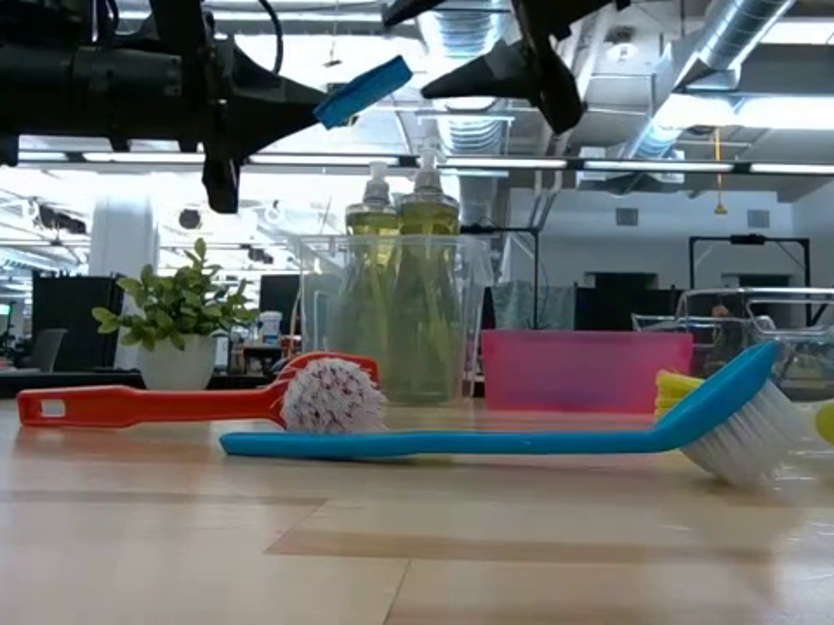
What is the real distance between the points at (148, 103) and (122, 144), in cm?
4.0
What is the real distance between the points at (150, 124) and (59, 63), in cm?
5.6
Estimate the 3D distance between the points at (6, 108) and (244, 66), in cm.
14.1
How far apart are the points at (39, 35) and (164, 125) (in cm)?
9.6
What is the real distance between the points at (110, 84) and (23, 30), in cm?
7.2
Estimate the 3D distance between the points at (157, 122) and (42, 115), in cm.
6.3
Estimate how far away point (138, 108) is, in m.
0.361
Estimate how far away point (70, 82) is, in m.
0.346
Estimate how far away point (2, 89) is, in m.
0.338
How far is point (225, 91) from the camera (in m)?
0.357
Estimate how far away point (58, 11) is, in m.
0.361
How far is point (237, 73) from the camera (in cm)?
38.6
